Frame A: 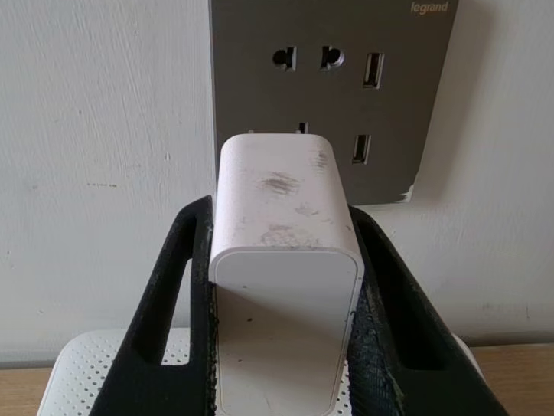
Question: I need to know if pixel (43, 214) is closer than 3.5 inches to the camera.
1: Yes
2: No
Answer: 2

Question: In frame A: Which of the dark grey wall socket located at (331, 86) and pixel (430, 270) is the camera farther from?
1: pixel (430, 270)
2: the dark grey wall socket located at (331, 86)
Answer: 1

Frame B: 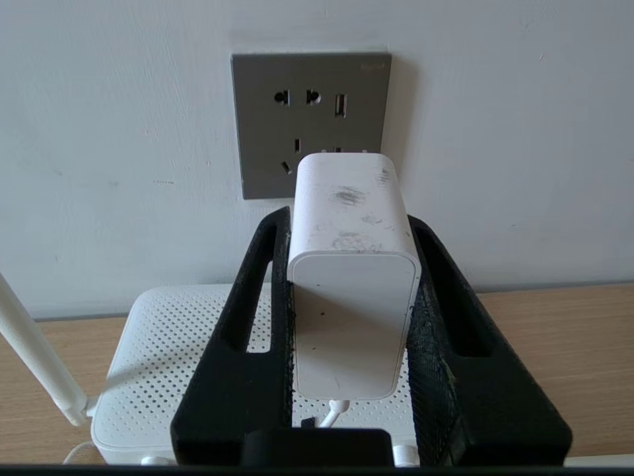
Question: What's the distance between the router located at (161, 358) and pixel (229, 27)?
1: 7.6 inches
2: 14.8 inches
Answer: 1

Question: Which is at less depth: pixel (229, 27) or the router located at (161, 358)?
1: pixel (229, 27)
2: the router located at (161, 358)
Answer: 1

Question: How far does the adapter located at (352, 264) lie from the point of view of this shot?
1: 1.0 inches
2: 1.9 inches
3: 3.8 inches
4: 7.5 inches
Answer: 3

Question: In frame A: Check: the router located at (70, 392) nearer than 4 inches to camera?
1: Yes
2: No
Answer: 2

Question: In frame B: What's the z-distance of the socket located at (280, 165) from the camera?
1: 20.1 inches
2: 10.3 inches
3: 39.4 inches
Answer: 2

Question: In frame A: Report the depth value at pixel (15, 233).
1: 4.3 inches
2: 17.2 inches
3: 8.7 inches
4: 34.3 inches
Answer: 3

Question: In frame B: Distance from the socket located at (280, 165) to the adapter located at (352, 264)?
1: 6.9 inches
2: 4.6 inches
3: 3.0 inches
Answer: 1

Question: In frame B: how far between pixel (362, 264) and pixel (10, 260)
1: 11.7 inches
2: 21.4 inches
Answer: 1

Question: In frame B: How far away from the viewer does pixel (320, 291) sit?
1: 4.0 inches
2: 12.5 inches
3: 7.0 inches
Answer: 1

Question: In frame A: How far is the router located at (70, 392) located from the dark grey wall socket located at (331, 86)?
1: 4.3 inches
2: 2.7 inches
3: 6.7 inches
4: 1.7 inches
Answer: 3

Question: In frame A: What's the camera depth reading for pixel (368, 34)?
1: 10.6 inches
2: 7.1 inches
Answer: 2

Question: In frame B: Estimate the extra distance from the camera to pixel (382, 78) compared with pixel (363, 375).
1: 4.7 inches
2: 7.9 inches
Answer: 1

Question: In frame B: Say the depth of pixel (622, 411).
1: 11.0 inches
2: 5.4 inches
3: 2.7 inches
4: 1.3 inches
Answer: 1

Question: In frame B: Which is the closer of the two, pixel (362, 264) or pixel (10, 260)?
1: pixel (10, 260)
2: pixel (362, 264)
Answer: 2

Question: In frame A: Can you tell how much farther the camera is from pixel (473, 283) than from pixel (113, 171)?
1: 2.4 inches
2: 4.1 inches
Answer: 1

